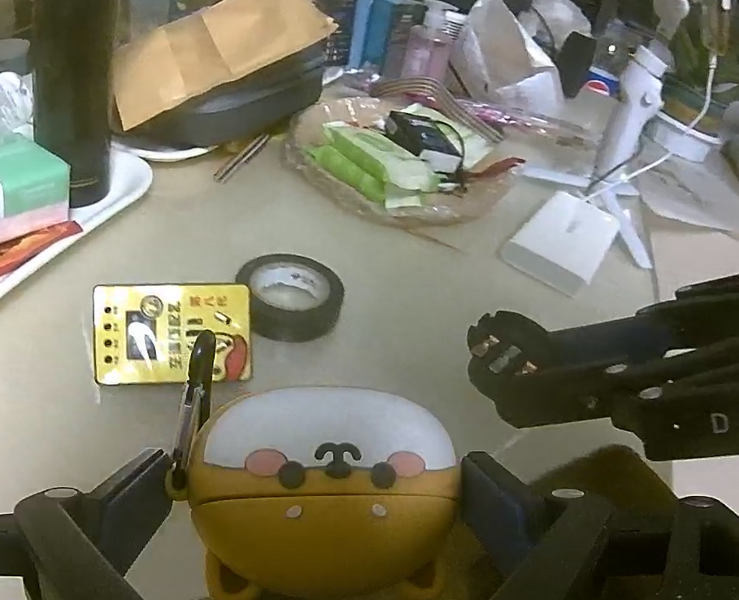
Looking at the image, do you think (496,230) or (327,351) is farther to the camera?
(496,230)

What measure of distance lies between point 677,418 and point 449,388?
0.786 ft

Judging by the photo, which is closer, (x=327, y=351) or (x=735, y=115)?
(x=327, y=351)

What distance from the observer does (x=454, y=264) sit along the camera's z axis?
0.494m

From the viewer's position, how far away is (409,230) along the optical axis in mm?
522

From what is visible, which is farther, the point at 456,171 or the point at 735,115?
the point at 735,115

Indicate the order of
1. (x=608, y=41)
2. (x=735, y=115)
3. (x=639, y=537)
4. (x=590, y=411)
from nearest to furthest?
1. (x=639, y=537)
2. (x=590, y=411)
3. (x=608, y=41)
4. (x=735, y=115)

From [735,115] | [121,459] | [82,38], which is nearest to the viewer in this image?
[121,459]

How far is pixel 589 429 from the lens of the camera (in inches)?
14.82

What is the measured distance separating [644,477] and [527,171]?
1.546 feet

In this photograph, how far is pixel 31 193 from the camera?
367mm

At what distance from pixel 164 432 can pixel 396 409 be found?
0.204m

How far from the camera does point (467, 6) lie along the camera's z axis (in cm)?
79.2

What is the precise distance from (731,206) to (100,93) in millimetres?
1469

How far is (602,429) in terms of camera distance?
1.246 feet

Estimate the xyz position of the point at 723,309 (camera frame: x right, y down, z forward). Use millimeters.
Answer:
(142, 2, 212)

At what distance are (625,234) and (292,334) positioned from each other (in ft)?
1.304

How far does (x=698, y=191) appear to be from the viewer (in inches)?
53.08

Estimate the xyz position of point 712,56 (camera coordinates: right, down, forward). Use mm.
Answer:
(355, -249, 510)

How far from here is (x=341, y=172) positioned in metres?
0.525

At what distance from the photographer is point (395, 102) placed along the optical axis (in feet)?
2.243

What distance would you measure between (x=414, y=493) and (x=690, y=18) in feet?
2.187

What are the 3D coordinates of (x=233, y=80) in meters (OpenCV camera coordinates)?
(-0.119, -0.198, 0.509)
